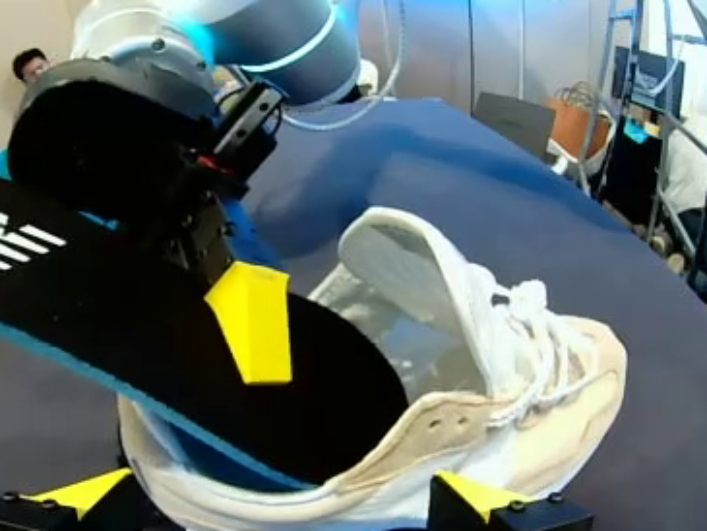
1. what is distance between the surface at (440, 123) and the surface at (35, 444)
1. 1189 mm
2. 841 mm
2.
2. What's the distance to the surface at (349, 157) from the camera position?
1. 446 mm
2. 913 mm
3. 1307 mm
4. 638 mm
4.
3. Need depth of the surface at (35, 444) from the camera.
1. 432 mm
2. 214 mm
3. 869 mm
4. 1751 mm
2.
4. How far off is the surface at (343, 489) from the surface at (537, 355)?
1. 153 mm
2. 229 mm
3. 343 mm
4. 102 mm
4.
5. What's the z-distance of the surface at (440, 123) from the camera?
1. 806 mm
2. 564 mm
1.
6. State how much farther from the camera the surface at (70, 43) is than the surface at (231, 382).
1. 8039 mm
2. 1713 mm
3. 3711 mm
2.
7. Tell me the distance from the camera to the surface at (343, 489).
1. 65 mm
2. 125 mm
2.
